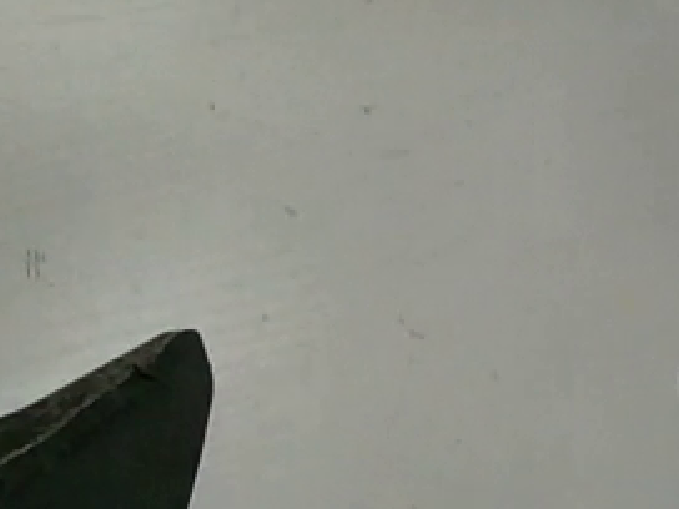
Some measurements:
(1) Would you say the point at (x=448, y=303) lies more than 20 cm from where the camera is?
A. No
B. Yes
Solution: B.
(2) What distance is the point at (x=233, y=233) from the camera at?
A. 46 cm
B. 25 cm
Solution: B.
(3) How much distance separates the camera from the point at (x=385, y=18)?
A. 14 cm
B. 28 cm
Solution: B.
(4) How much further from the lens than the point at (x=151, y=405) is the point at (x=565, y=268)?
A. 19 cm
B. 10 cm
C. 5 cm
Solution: A.
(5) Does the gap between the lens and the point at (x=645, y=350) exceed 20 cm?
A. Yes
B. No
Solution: A.
